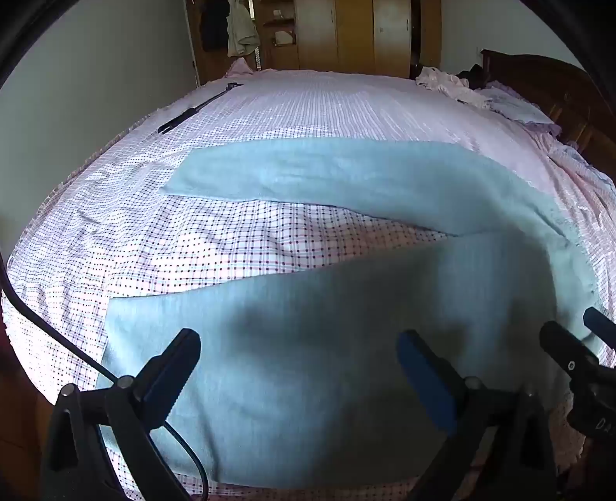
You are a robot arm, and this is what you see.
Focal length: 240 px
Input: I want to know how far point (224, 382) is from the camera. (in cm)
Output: 13.5 centimetres or so.
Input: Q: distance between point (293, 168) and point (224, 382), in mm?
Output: My estimate is 261 millimetres.
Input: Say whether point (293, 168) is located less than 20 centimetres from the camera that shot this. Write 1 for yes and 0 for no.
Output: 0
